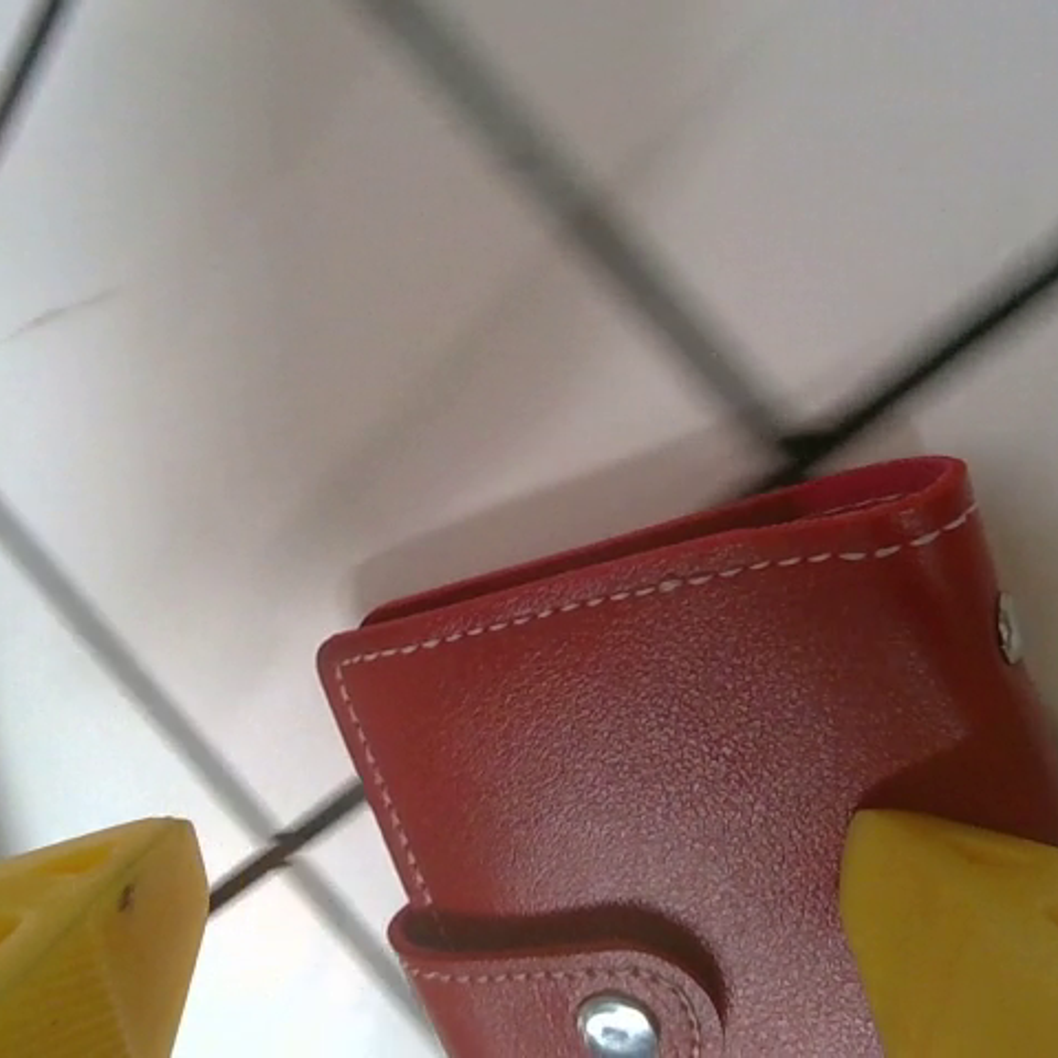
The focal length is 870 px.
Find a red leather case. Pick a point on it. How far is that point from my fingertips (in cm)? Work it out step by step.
Where the fingertips would meet: at (523, 859), depth: about 9.3 cm
Red leather case: at (620, 743), depth: about 9.4 cm
Ahead = object depth - fingertip depth = 9.4 - 9.3 = 0.1 cm
Right of the fingertips: about 1.0 cm
Down from the fingertips: about -1.2 cm
Straight-line distance = sqrt(ahead^2 + right^2 + down^2) = sqrt(0.1^2 + 1.0^2 + (-1.2)^2) = 1.6 cm
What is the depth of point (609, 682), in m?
0.092
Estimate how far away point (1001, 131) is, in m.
0.074
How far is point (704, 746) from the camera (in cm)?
9.0
